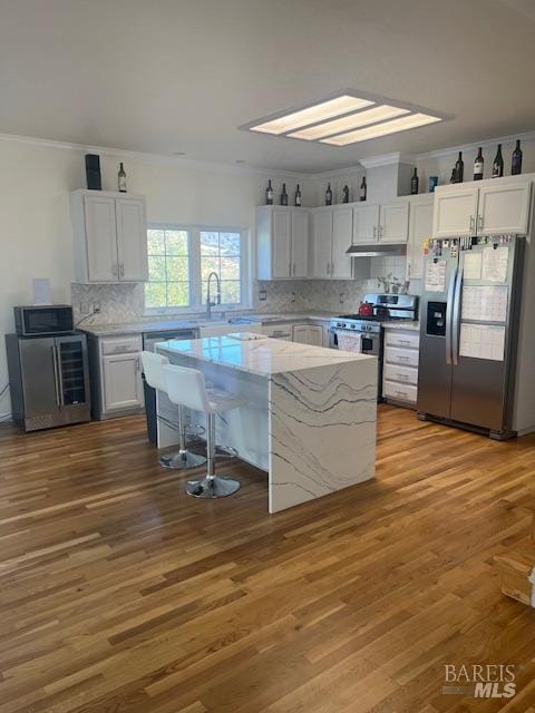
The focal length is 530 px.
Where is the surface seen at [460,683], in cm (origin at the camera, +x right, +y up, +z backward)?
(74, -126, -206)

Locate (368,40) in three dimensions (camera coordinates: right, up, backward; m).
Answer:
(0.55, 1.74, -2.93)

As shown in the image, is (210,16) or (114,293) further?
(114,293)

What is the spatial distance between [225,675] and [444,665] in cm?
88

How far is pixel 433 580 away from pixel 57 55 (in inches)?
142

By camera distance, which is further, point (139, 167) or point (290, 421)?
point (139, 167)

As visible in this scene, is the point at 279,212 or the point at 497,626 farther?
the point at 279,212

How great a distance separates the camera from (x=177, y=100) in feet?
13.2

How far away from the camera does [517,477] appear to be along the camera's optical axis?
404cm

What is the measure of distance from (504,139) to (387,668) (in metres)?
4.90

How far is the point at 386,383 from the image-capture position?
6090 millimetres

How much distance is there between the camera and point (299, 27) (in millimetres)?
2785

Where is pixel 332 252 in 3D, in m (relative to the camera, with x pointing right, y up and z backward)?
(0.86, 1.38, -7.05)

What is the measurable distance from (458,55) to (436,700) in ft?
10.8

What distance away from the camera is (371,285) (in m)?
6.93

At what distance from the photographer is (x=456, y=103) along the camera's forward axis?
4066 mm

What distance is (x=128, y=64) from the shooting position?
329cm

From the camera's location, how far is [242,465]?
4.30m

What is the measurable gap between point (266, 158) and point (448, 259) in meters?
2.52

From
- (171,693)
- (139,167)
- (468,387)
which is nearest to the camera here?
(171,693)

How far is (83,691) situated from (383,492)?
232 centimetres

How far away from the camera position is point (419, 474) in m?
4.11

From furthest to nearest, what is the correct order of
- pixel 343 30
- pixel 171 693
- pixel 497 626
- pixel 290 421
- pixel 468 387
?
pixel 468 387
pixel 290 421
pixel 343 30
pixel 497 626
pixel 171 693
